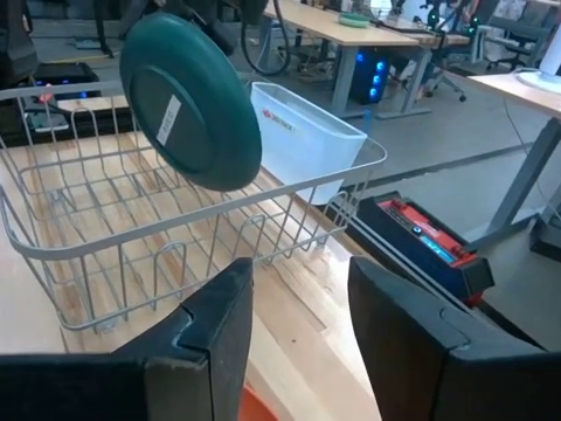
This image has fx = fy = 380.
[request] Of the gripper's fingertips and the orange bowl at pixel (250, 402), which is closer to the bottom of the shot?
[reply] the orange bowl at pixel (250, 402)
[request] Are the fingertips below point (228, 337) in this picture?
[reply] nope
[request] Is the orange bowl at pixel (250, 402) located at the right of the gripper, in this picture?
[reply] nope
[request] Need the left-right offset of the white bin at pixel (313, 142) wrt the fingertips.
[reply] 3.4 cm right
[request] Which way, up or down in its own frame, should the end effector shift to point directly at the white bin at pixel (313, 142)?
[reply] down
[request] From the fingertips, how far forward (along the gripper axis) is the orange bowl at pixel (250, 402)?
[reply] 11.4 cm
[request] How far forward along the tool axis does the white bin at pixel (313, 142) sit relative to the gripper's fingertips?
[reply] 35.7 cm
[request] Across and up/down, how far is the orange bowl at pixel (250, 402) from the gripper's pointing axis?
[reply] 2.9 cm left / 17.7 cm down
